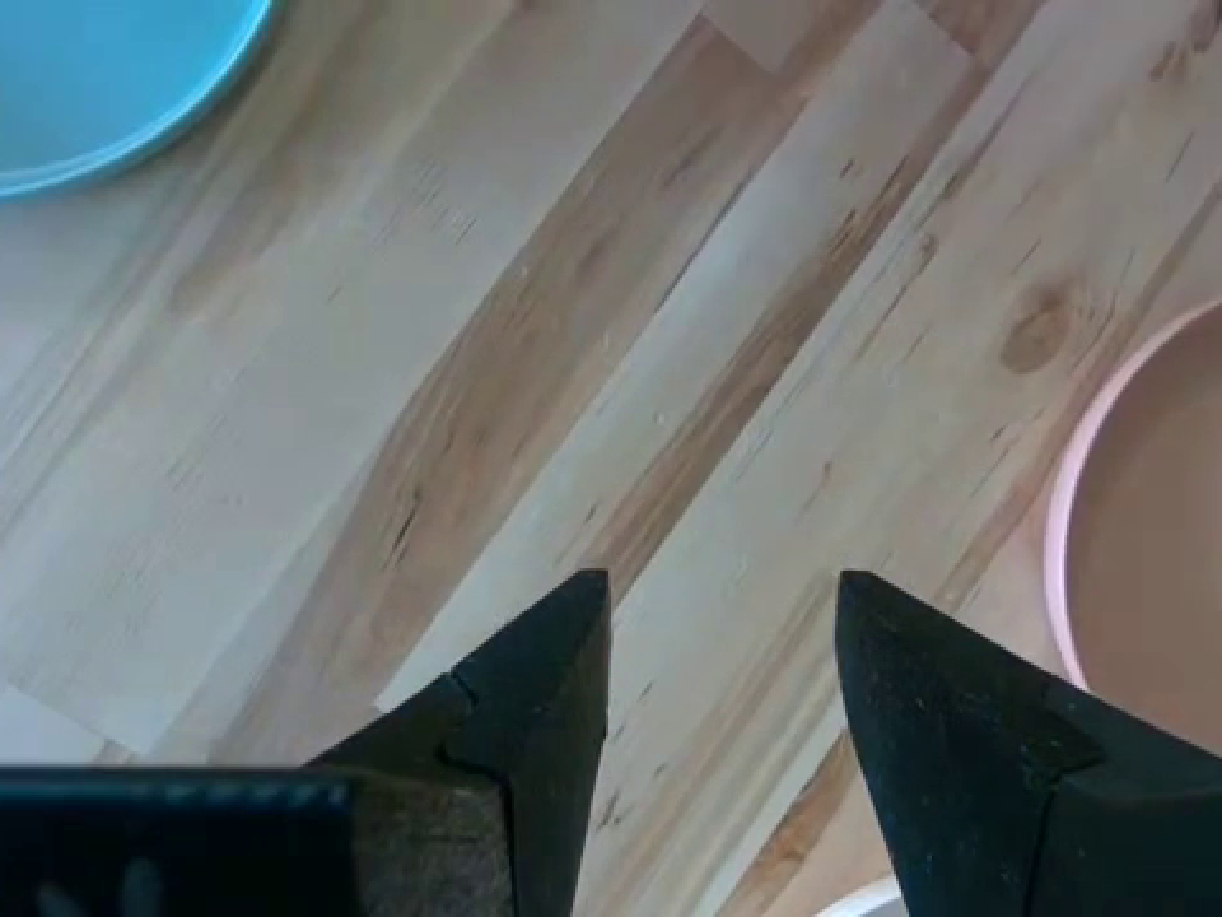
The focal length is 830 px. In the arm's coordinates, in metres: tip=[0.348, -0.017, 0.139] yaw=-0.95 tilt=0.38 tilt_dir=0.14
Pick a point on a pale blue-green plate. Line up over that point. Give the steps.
Pale blue-green plate: pixel (11, 98)
Spot straight below the gripper: (606, 521)
Offset right in the picture: about -0.161 m
Offset up in the picture: about 0.117 m
Picture right, in the arm's axes = (cos(yaw), sin(yaw)) = (cos(-0.95), sin(-0.95)) = (0.582, -0.813)
Picture up, in the arm's axes = (-sin(yaw), cos(yaw)) = (0.813, 0.582)
Move = offset right * picture right + offset up * picture up = -0.161 * (0.582, -0.813) + 0.117 * (0.813, 0.582) = (0.001, 0.199) m
Target = tip + move = (0.348, -0.017) + (0.001, 0.199) = (0.349, 0.182) m
Length of the move = sqrt(0.001^2 + 0.199^2) = 0.199 m
Lined up already (within 0.02 m)? 0.199 >= 0.02, so no
